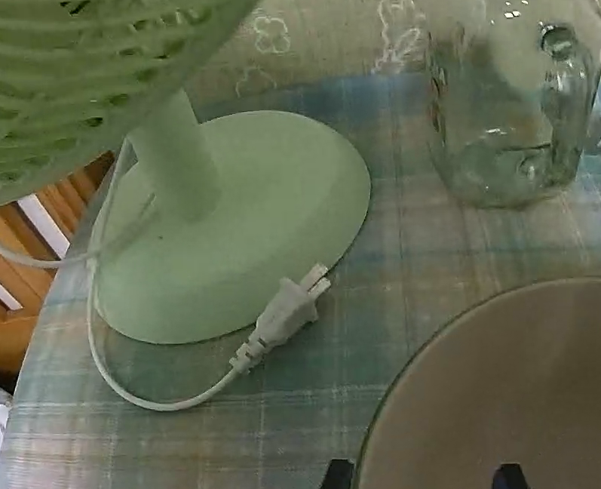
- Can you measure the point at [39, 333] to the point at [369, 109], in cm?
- 25.1 centimetres
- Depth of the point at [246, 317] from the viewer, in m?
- 0.206 metres
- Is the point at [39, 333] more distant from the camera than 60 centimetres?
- nope
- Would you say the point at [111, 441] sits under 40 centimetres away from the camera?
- yep
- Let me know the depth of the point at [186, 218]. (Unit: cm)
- 23.8 centimetres
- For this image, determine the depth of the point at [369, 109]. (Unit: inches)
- 12.1 inches
